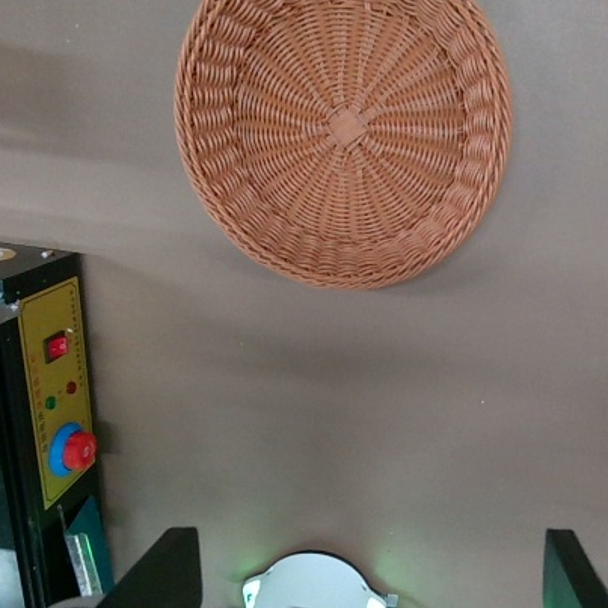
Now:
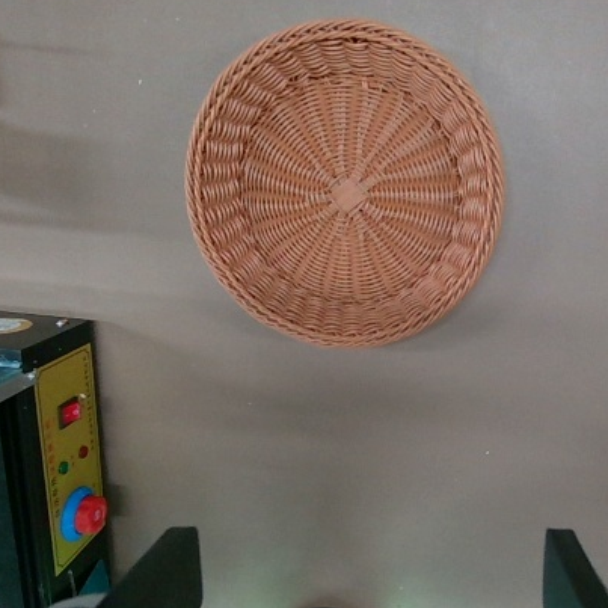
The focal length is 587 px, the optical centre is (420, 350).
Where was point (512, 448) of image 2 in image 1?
[507, 399]
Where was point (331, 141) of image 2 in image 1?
[330, 67]
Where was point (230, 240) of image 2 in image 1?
[221, 172]
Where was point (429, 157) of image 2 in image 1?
[433, 89]
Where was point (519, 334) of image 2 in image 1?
[520, 282]
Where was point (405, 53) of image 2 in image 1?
out of view
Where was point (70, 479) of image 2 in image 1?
[57, 414]
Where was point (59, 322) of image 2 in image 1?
[44, 253]
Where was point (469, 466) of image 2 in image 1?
[464, 416]
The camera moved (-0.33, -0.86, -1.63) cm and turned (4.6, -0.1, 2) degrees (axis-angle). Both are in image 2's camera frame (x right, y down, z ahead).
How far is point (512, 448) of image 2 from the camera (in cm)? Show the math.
Same point in image 1: (507, 399)
Lens distortion: small
Corrected for the turn = (507, 399) rotated by (-4.6, 0.1, -2) degrees = (511, 444)
Parallax in y = 444 - 448 = -4 px, too small to triangulate
Depth ≈ 66.7 cm
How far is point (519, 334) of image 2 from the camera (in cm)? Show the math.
Same point in image 1: (520, 282)
Lens distortion: small
Corrected for the turn = (520, 282) rotated by (-4.6, 0.1, -2) degrees = (519, 326)
Parallax in y = 326 - 334 = -8 px, too small to triangulate
Depth ≈ 62.7 cm
